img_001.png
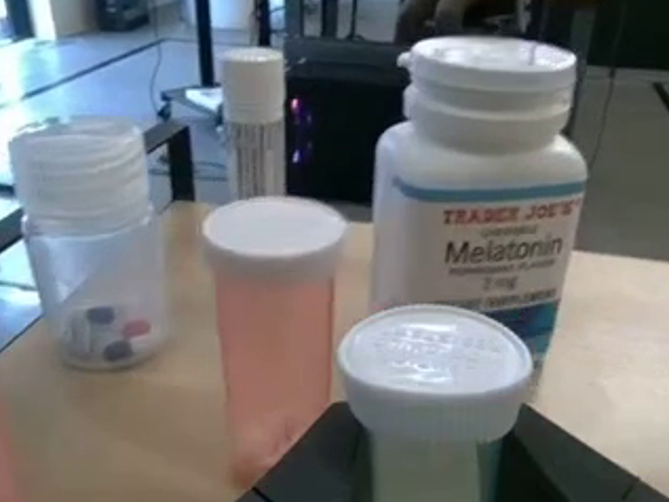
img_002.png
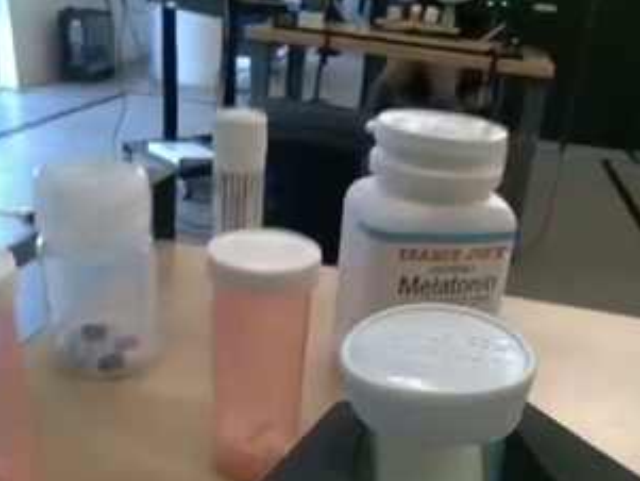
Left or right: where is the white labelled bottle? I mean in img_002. right
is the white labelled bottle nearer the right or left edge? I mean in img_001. right
